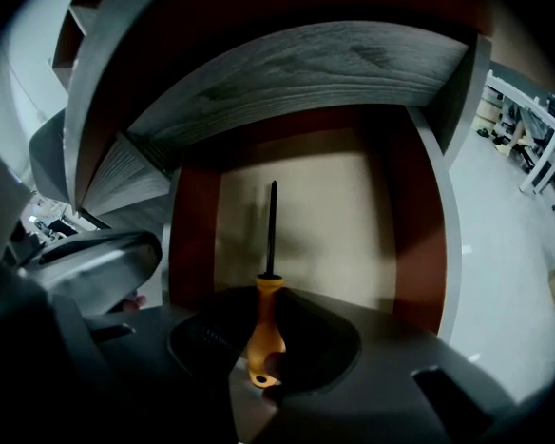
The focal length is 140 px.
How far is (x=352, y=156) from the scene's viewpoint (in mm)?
120

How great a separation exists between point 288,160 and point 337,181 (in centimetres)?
5.3

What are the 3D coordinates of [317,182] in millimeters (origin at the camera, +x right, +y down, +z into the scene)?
(37, -36, 126)

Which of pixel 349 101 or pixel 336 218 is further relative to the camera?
pixel 336 218

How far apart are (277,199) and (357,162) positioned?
0.08m

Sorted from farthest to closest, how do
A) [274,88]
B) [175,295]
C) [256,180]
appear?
1. [256,180]
2. [175,295]
3. [274,88]

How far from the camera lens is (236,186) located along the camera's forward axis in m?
0.15

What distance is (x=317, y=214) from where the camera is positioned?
0.12m

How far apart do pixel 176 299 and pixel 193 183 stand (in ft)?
0.35

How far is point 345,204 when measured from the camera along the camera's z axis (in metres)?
0.12

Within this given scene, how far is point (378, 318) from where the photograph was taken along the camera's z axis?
0.09 m

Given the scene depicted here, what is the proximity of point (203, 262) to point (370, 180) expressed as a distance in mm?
175

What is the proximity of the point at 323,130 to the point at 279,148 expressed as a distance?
0.165ft

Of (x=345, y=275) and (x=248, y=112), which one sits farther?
(x=345, y=275)

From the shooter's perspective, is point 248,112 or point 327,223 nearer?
point 248,112

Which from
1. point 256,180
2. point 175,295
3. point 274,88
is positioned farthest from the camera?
point 256,180

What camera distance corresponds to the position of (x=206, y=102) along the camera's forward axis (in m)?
0.06

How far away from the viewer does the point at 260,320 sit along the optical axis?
9.9cm

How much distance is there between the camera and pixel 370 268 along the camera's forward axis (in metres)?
0.10

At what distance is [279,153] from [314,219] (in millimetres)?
78

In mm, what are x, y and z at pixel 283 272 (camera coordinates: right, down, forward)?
(6, 45, 123)

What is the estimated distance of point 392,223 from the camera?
10.2cm

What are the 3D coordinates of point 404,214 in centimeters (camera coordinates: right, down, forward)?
(9.3, -0.5, 8.7)
